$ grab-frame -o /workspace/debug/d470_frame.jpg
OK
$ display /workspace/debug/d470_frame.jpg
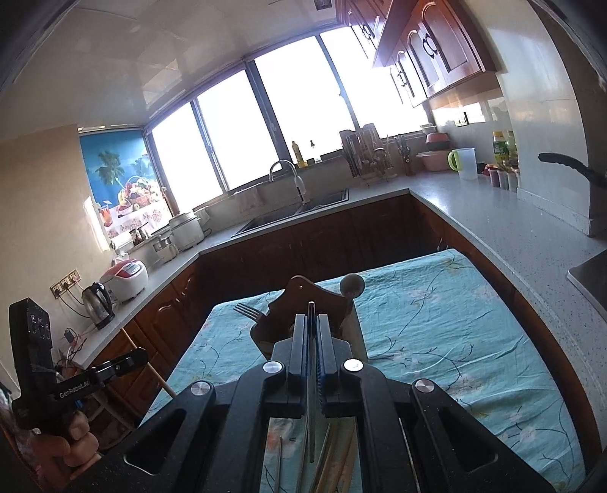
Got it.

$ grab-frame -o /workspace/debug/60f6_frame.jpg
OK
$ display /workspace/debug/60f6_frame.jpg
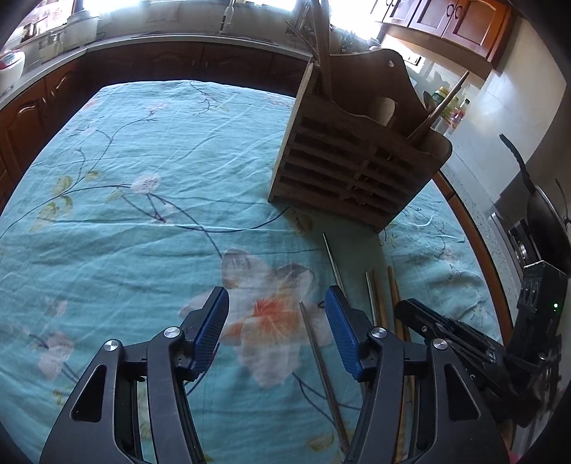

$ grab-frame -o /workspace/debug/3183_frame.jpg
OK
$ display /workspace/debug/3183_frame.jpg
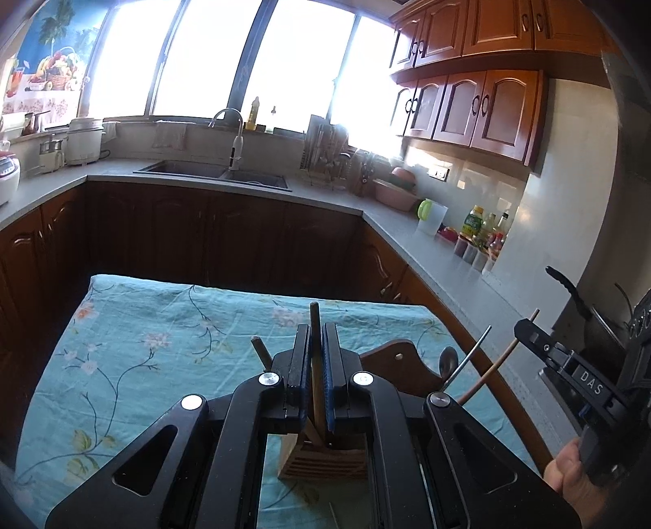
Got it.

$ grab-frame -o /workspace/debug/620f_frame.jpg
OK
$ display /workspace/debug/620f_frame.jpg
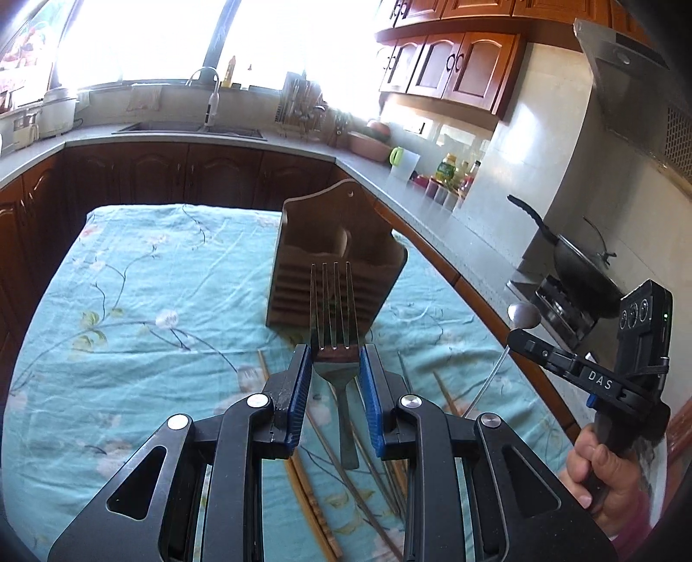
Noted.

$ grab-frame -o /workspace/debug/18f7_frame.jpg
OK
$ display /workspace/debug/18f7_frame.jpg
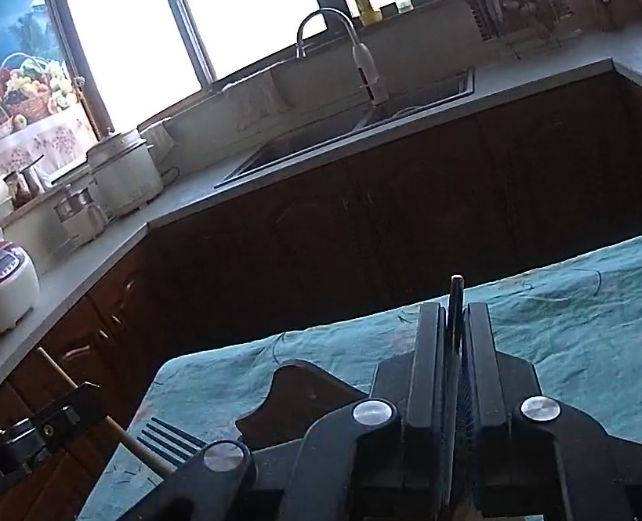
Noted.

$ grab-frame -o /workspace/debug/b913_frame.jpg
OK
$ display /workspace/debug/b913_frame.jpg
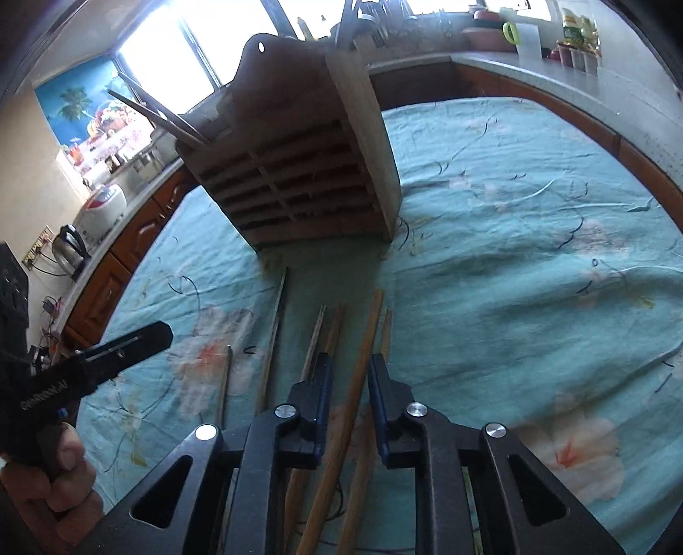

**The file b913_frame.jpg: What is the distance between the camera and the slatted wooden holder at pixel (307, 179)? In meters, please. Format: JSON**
{"result_m": 0.16}

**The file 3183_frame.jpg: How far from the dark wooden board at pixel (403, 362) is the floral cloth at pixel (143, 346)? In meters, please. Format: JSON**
{"result_m": 0.35}

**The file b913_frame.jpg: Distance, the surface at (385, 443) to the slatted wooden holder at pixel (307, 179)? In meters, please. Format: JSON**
{"result_m": 0.16}

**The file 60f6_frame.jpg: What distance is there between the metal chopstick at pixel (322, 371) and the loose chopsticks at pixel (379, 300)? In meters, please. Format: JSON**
{"result_m": 0.09}

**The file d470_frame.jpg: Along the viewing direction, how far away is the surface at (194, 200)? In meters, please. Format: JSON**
{"result_m": 2.18}

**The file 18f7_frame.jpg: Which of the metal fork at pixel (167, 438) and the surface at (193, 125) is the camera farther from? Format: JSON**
{"result": "surface at (193, 125)"}

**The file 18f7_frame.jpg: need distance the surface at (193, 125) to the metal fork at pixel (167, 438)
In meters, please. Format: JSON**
{"result_m": 1.61}

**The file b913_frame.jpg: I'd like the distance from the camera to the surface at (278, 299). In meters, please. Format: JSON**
{"result_m": 0.19}

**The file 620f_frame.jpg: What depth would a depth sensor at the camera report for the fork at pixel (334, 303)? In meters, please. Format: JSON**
{"result_m": 0.16}

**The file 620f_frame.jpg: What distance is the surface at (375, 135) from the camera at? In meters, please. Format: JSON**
{"result_m": 1.55}

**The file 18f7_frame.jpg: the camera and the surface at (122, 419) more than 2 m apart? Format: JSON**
{"result": false}

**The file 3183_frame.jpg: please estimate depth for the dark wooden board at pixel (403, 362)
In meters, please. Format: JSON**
{"result_m": 0.19}

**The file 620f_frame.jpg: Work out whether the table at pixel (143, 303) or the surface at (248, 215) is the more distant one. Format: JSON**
{"result": "surface at (248, 215)"}

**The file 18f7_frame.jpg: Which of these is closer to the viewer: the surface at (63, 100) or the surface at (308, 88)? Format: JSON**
{"result": "surface at (308, 88)"}

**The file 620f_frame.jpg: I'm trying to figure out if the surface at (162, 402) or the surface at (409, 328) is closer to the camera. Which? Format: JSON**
{"result": "surface at (162, 402)"}

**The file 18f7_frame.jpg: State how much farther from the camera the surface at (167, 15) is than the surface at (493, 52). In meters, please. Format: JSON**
{"result_m": 0.53}

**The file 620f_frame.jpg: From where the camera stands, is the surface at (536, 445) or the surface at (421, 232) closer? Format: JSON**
{"result": "surface at (536, 445)"}

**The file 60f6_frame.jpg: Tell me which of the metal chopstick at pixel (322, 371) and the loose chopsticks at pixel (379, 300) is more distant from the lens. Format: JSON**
{"result": "loose chopsticks"}

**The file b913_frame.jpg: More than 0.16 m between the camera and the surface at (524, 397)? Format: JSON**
{"result": false}

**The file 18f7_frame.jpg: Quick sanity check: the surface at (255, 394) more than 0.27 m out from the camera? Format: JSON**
{"result": true}

